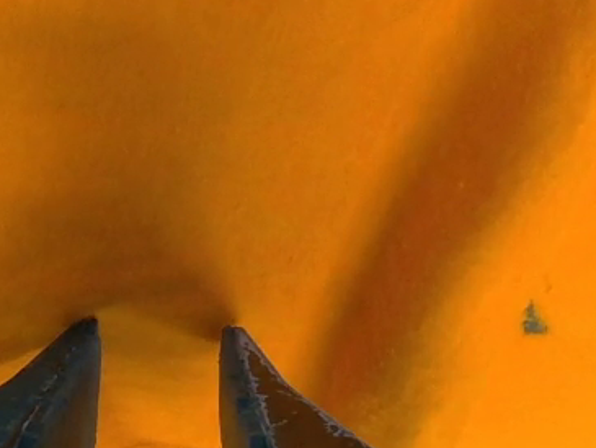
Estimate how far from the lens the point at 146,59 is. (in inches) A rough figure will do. About 4 inches
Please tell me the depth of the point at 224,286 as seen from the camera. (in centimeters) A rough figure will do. About 15 centimeters
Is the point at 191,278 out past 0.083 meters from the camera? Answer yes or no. Yes
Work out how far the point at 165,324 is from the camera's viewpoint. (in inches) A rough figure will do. About 6 inches
